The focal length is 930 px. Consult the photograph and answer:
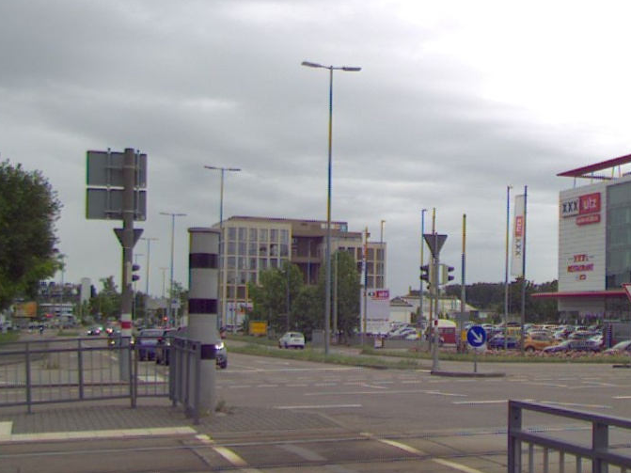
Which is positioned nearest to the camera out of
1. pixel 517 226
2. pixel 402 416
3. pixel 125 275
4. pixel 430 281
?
pixel 402 416

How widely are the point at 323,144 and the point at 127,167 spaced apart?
1458 centimetres

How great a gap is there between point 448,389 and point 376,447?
7.43m

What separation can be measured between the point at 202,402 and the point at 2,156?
37312mm

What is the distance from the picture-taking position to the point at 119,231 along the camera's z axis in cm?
2639

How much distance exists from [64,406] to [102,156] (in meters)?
14.7

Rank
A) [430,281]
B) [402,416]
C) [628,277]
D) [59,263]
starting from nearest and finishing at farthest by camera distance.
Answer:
[402,416], [430,281], [628,277], [59,263]

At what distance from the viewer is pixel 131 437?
9.93 meters

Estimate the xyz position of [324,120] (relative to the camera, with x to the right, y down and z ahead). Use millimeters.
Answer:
(471, -4766, 40118)

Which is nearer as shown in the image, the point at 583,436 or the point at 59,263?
the point at 583,436

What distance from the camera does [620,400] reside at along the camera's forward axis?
13708mm

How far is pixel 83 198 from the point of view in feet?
87.3

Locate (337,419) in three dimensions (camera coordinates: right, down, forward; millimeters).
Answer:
(274, 2177, 11366)

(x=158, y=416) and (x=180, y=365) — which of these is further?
(x=180, y=365)

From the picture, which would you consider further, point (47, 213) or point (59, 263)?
point (59, 263)

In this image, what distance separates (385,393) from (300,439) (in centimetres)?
624

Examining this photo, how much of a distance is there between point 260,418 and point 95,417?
6.97ft

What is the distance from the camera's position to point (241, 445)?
30.7 feet

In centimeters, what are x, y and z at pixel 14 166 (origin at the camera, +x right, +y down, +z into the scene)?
(-1463, -322, 4701)

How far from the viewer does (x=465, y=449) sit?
29.5 feet

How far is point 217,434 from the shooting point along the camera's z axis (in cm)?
1013

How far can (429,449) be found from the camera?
912 cm

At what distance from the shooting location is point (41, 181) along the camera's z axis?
52.8 meters
